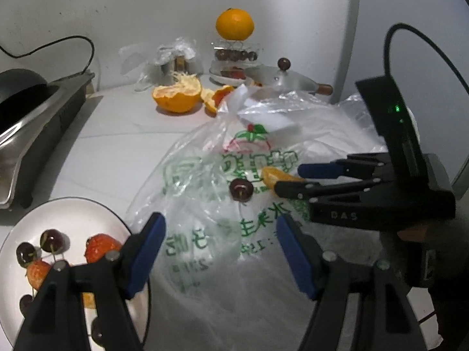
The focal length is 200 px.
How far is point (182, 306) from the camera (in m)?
0.125
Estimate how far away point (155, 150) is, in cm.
28.1
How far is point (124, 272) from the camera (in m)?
0.067
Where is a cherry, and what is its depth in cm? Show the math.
Location: (241, 190)
Edges: (229, 187), (253, 192)
Size in pixels = sqrt((253 - 229)**2 + (192 - 187)**2) = 25 px
Physical size ~ 2.7 cm
Distance = focal length * physical size / size in pixels = 200 * 2.7 / 25 = 21.6 cm
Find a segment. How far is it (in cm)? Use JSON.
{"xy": [269, 173], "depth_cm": 22.9}
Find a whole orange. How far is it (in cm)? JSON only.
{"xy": [234, 24], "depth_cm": 37.8}
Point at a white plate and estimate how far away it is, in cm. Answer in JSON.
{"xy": [69, 213], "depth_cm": 15.4}
